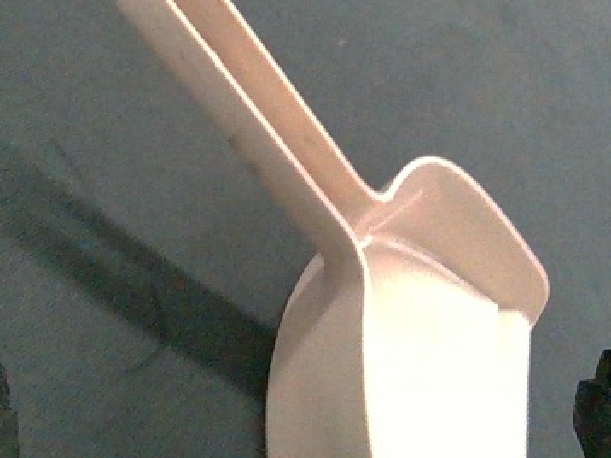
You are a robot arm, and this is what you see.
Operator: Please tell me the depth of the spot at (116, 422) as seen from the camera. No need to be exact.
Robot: 23 cm
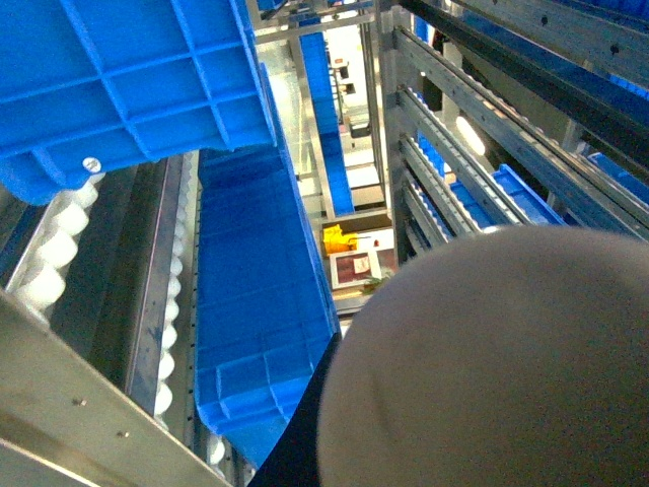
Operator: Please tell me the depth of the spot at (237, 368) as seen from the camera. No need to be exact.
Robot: 43 cm
